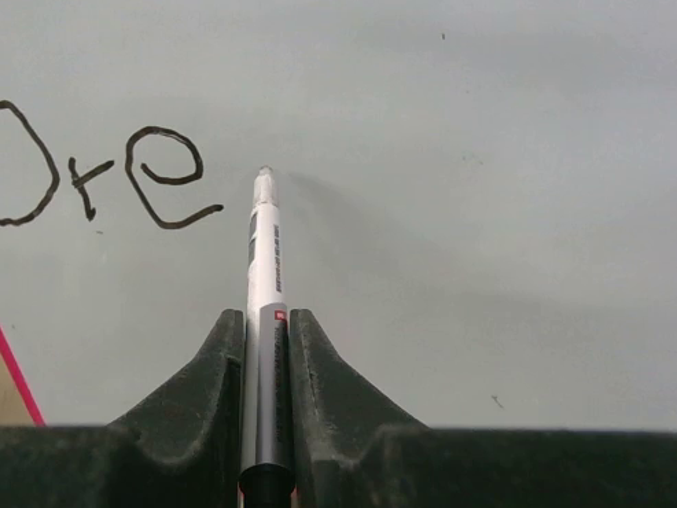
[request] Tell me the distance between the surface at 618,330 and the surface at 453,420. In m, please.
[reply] My estimate is 0.086 meters.
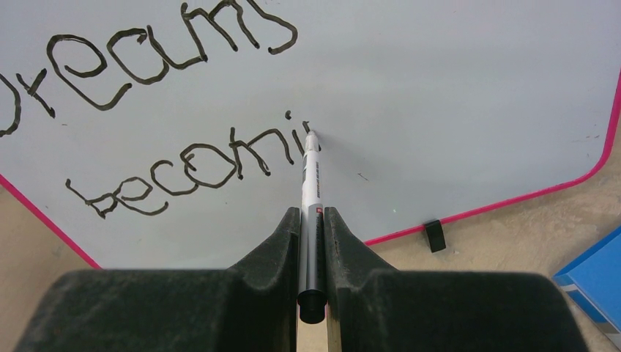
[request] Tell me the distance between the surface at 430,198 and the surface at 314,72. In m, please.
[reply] My estimate is 0.125 meters.
